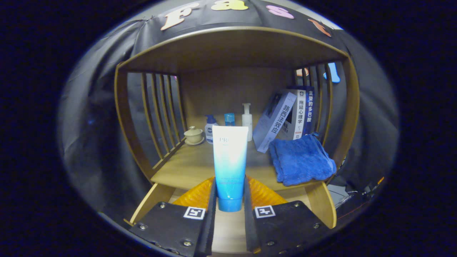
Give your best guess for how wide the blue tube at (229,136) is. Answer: 3.4 centimeters.
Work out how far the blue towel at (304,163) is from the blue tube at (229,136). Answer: 23.3 centimeters.
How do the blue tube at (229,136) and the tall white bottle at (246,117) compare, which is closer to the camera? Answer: The blue tube.
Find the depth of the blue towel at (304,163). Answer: 24.1 centimeters.
